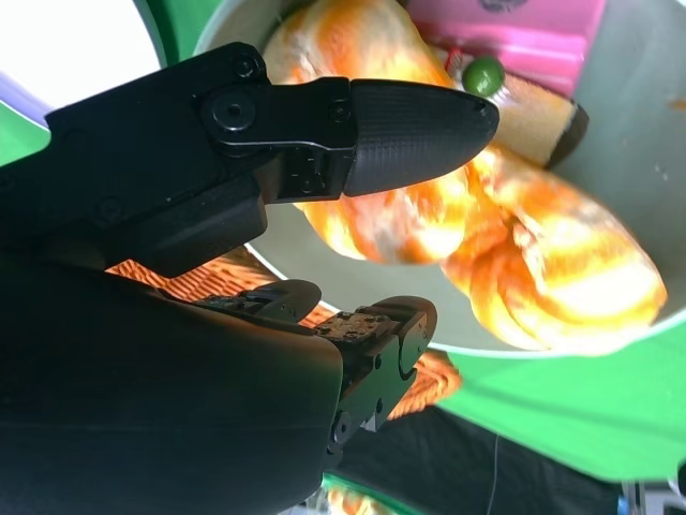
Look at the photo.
Compute the norm of the vector from the surface at x=93, y=77 to the surface at x=604, y=420.
52.7 cm
In three-dimensional space, how far apart are the surface at x=558, y=479 and the surface at x=85, y=111?
111.8 cm
As seen in the photo, which lies farther from the camera: the surface at x=172, y=124 or the surface at x=558, y=479?
The surface at x=558, y=479
Say which is nearer to the lens: the surface at x=93, y=77 or the surface at x=103, y=181.
The surface at x=103, y=181
